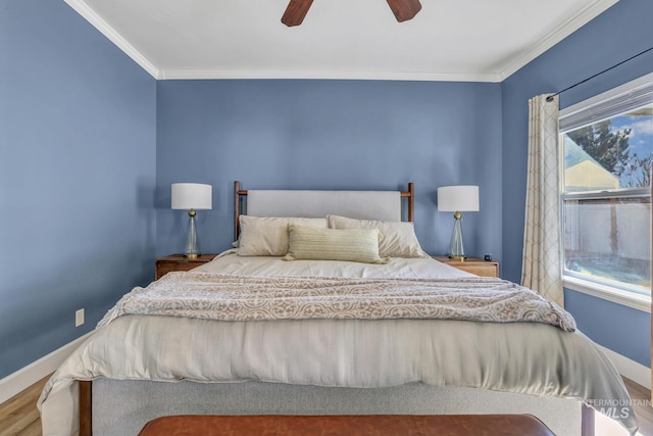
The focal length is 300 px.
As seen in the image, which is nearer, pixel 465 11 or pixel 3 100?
pixel 3 100

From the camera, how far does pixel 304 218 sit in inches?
124

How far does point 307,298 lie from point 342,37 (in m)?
2.39

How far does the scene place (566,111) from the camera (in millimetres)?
2545

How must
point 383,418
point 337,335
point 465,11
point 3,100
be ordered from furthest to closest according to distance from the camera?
point 465,11 > point 3,100 > point 337,335 > point 383,418

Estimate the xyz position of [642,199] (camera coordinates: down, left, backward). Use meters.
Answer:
(-0.13, -2.15, -2.07)

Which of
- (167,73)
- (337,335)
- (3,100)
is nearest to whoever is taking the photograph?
(337,335)

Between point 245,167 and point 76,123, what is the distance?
4.87ft

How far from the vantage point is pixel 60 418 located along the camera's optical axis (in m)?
1.10

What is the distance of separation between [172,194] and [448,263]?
2.77 metres

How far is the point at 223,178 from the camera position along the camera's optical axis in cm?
339

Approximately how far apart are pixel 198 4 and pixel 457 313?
8.84 feet

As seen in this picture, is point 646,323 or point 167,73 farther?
point 167,73

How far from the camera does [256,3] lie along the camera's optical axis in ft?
7.41

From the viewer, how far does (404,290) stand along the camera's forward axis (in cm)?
148

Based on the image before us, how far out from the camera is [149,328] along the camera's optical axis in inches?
45.9

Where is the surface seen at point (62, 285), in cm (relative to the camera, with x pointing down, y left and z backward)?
(48, 190, -219)

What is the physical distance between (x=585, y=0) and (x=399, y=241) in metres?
2.26

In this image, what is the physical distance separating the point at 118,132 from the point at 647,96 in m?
4.05

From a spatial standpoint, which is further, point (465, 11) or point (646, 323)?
point (465, 11)

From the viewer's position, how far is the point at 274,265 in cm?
225

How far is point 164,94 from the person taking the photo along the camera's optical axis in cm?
337

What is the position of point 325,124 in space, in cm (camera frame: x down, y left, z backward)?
(-104, 1, -338)
